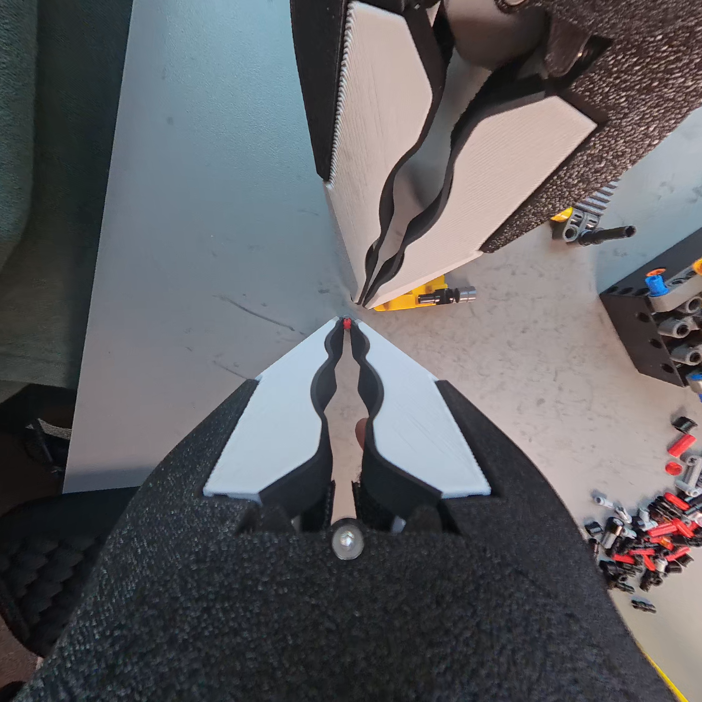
the spot at pixel [488, 135] depth estimate: 0.07 m
range the spot at pixel [608, 232] to the spot at pixel [7, 672]: 2.22 m
the spot at pixel [7, 672] depth beyond the spot at pixel [608, 232]: 1.03 m
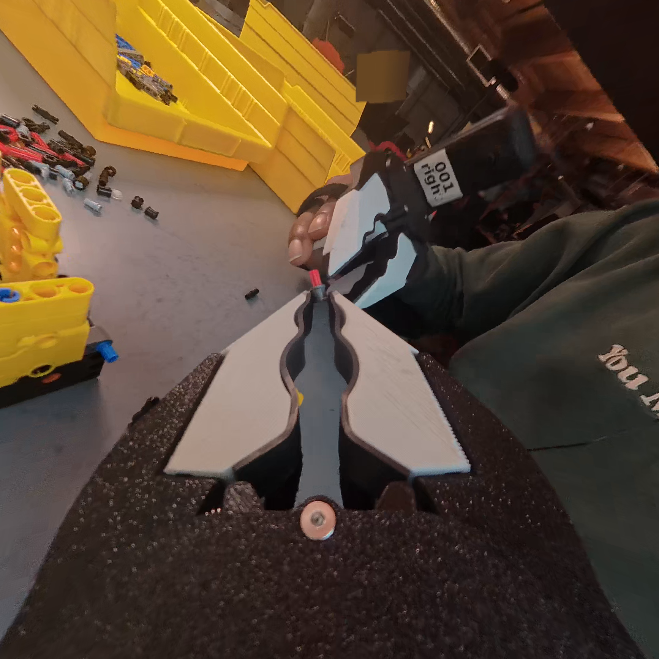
the spot at pixel [506, 6] depth estimate: 4.17 m
range the spot at pixel [506, 6] to the spot at pixel [207, 424]: 6.52 m
the spot at pixel [305, 274] depth beyond the spot at pixel [207, 424]: 0.27 m
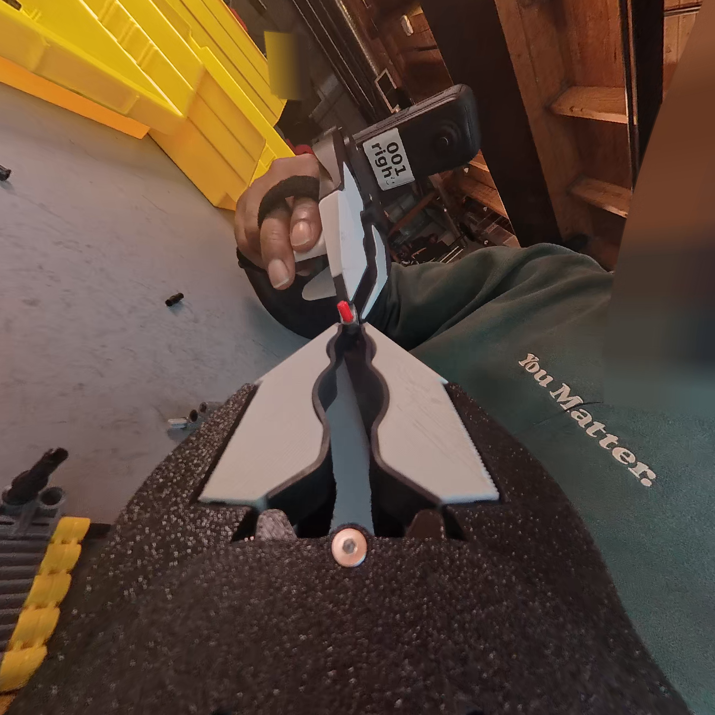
the spot at pixel [166, 370] depth estimate: 0.17 m
range the spot at pixel [33, 476] to the spot at pixel [321, 81]: 6.34 m
